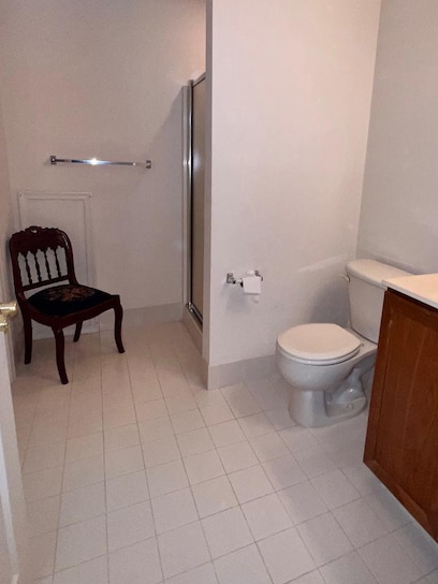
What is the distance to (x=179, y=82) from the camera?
2.56 meters

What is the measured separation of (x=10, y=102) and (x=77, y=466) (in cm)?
211

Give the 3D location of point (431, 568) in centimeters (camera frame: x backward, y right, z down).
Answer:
(-129, 73, 92)

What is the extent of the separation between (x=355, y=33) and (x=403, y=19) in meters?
0.25

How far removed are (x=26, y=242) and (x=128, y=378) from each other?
1057mm

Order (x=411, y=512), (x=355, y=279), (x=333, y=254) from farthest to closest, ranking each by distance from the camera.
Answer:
1. (x=333, y=254)
2. (x=355, y=279)
3. (x=411, y=512)

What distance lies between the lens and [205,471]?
1712mm

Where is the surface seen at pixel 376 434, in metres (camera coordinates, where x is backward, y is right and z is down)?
(-1.50, 0.64, 0.56)

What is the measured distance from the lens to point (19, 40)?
2.23 meters

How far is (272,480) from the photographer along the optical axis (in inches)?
65.1

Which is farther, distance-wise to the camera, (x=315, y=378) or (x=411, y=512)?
(x=315, y=378)

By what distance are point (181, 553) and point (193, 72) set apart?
9.06 ft

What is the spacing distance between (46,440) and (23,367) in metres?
0.75

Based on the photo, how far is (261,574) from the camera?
1315 millimetres

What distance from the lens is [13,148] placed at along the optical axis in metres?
2.42

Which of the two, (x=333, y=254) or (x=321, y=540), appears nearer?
(x=321, y=540)

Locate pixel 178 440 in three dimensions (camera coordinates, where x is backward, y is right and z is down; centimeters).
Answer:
(-189, -17, 69)

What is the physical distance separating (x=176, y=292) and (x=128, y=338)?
509mm

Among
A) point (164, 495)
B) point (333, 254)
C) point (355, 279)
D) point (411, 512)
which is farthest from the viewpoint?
point (333, 254)

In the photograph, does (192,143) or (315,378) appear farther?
(192,143)

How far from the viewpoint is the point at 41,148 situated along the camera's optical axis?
2466mm

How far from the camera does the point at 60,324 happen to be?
7.28 feet

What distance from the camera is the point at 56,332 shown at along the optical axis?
2231 mm
